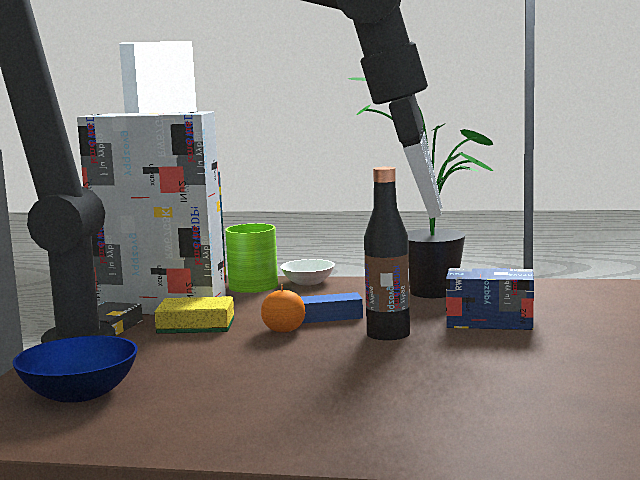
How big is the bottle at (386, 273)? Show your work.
Physical size ≈ 23.3 cm
Opposite edges: (384, 167), (388, 339)
Apparent size = sqrt((388 - 384)^2 + (339 - 167)^2) = 172 px
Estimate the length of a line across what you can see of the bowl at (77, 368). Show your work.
Physical size ≈ 12.8 cm
Opposite edges: (19, 376), (133, 362)
Apparent size = sqrt((133 - 19)^2 + (376 - 362)^2) = 115 px
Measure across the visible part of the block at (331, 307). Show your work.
Physical size ≈ 3.9 cm
Opposite edges: (330, 294), (332, 320)
Apparent size = sqrt((332 - 330)^2 + (320 - 294)^2) = 26 px
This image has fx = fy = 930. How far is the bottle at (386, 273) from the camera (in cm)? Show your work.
Distance = focal length * physical size / apparent size = 930 * 23.3 / 172 = 126.0 cm
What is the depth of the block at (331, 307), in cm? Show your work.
Distance = focal length * physical size / apparent size = 930 * 3.9 / 26 = 139.5 cm
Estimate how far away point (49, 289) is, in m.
4.34
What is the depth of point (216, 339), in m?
1.30
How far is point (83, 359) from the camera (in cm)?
116.9
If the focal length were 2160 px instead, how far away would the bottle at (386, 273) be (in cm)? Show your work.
Distance = focal length * physical size / apparent size = 2160 * 23.3 / 172 = 292.6 cm
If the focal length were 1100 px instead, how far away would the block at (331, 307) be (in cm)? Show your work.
Distance = focal length * physical size / apparent size = 1100 * 3.9 / 26 = 165.0 cm
